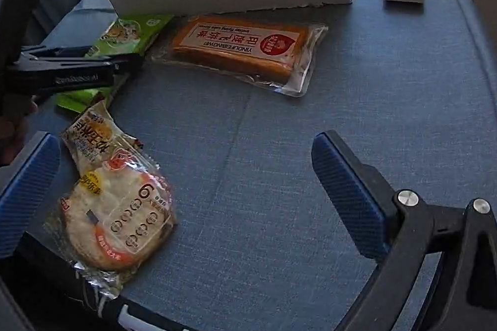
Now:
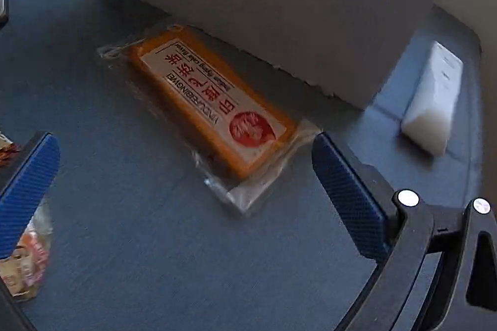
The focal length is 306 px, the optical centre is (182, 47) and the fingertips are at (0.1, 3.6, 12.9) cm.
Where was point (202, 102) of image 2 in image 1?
[236, 46]
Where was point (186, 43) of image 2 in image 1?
[205, 22]
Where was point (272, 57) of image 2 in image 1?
[267, 3]
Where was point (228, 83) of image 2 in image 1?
[246, 28]
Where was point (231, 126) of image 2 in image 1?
[262, 49]
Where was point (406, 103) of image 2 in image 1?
out of view
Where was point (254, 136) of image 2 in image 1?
[281, 46]
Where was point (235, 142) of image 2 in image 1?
[270, 55]
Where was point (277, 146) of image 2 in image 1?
[299, 44]
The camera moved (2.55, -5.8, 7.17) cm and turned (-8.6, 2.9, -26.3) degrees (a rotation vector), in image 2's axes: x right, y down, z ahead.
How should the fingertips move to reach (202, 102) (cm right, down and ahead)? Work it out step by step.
Same point in image 1: (236, 46)
Lens distortion: small
Without the rotation = (236, 46) rotated by (8.6, -2.9, 26.3) degrees = (226, 22)
Disparity in y = 22 − 102 = -80 px
Pixels from centre = 22 − 47 = -25 px
Depth = (focal length × move down − pixels from centre × move ahead) / disparity = (306 × (-5.8) − (-25) × 7.17) / (-80) = (-1774.8 − (-179.25)) / (-80) = -1595.55 / (-80) = 19.9 cm
Right of the camera ≈ 1.4 cm
Down from the camera ≈ 3.7 cm
From the fingertips = (right, down, depth) − fingertips = (1.4, 3.7, 19.9) − (0.1, 3.6, 12.9) = (1.3, 0.1, 7.0) cm
Between the fingers? no
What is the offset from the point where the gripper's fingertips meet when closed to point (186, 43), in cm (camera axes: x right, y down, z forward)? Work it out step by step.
Same point in image 1: (205, 22)
Lens distortion: small
Without the rotation = (205, 22) rotated by (8.6, -2.9, 26.3) degrees = (210, -14)
Disparity in y = -14 − 43 = -57 px
Pixels from centre = -14 − 47 = -61 px
Depth = (focal length × move down − pixels from centre × move ahead) / disparity = (306 × (-5.8) − (-61) × 7.17) / (-57) = (-1774.8 − (-437.37)) / (-57) = -1337.43 / (-57) = 23.5 cm
Right of the camera = (x − centre x) × depth / focal length = (186 − 182) × 23.5 / 306 = 0.3 cm
Down from the camera = (y − centre y) × depth / focal length = (43 − 47) × 23.5 / 306 = -0.3 cm
From the fingertips = (right, down, depth) − fingertips = (0.3, -0.3, 23.5) − (0.1, 3.6, 12.9) = (0.2, -3.9, 10.6) cm
Between the fingers? no
